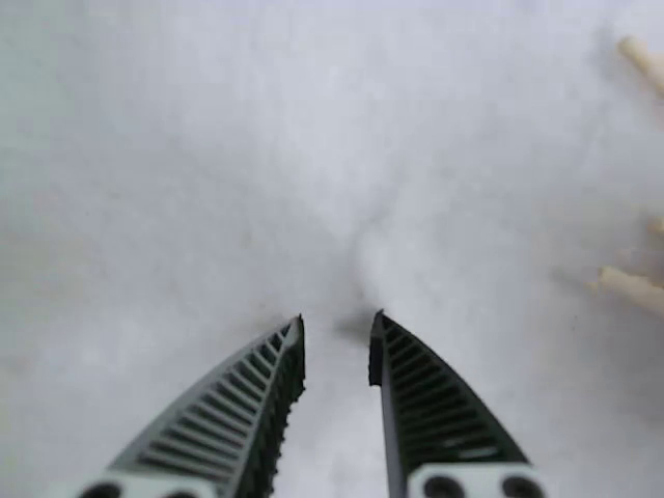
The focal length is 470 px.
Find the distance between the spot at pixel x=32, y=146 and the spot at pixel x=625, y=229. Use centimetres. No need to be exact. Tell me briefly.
15 cm or so.
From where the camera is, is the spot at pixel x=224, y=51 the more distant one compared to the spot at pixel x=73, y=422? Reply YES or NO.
NO.
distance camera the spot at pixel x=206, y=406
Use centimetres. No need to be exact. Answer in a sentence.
Its depth is about 9 cm.
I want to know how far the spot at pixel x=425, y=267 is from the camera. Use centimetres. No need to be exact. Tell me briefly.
12 cm, roughly.
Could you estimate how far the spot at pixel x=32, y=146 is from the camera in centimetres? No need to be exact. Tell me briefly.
12 cm or so.
